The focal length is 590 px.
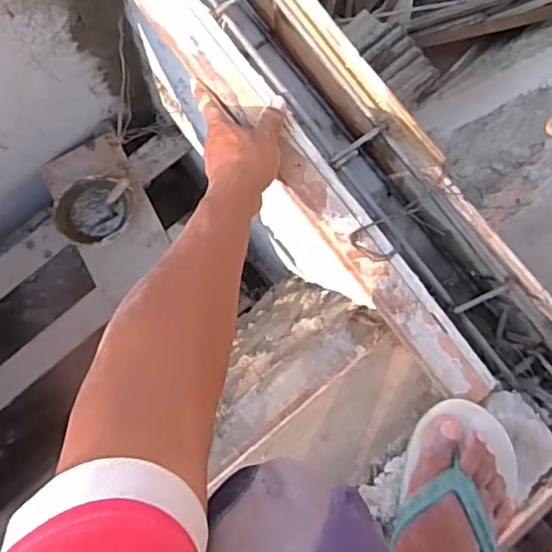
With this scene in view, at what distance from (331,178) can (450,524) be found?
34.2 centimetres

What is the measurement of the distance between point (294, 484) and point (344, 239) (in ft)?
1.133

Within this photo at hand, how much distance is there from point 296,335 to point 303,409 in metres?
0.402

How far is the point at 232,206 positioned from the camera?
0.472m

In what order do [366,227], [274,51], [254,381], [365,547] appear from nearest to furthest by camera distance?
[365,547] → [366,227] → [274,51] → [254,381]

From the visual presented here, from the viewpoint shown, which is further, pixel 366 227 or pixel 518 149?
pixel 518 149

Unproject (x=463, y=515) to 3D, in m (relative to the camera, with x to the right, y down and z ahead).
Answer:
(0.172, 0.216, 0.605)

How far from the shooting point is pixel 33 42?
3.653 feet

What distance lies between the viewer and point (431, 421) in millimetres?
639

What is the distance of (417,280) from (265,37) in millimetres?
357

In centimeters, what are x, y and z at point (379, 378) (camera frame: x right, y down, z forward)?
(13.7, 13.0, 84.4)

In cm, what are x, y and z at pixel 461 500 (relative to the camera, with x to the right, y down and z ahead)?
(17.1, 20.2, 60.6)

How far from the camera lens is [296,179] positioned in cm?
60.4

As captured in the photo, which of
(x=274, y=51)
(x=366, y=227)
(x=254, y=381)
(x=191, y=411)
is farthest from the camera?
(x=254, y=381)

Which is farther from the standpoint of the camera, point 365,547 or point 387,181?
point 387,181

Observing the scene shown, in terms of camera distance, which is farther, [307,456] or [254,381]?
[254,381]

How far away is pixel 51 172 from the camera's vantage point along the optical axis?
6.724 feet

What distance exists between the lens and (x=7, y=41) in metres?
1.025

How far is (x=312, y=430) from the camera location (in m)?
0.867

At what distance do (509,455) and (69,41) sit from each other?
1.156 metres

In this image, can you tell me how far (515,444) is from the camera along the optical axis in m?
0.658

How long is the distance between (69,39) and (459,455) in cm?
112.3

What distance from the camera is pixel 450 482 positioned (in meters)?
0.606
